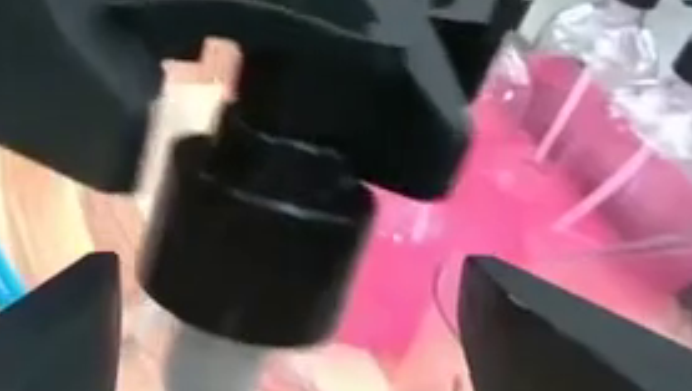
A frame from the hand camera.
the point at (43, 8) camera range: 11 centimetres
true distance the cap @ (252, 235) to the point at (43, 8): 4 centimetres
the cap @ (252, 235) vs the point at (431, 217) nearer: the cap @ (252, 235)
lens-to-point at (220, 317) distance: 12 centimetres
